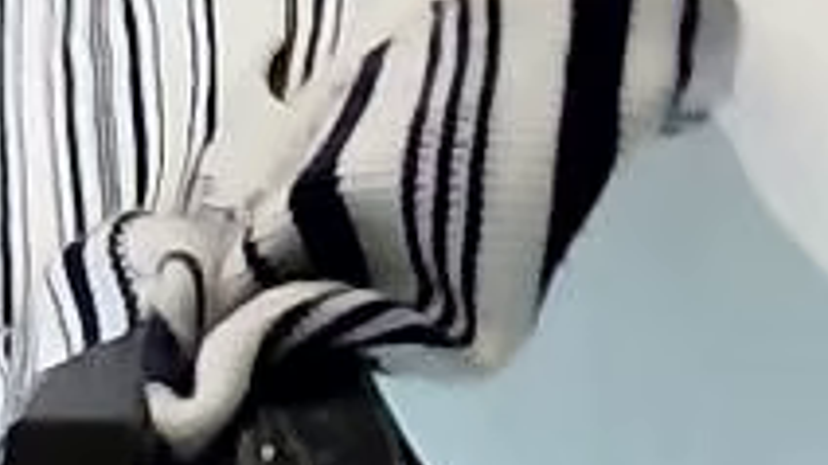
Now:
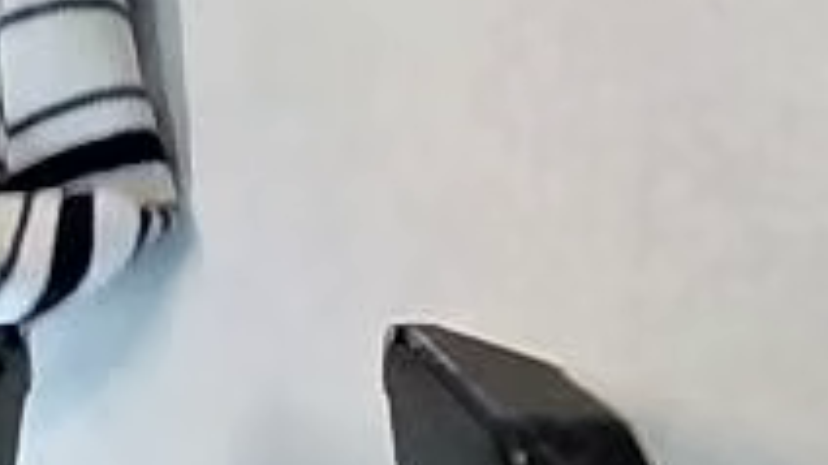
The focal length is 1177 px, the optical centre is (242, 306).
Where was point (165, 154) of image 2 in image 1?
moved
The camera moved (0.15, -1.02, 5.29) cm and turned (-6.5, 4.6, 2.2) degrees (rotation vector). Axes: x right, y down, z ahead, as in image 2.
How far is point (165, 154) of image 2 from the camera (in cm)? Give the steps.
Same point in image 1: it moved, so can't triangulate
Estimated depth ≈ 13.9 cm
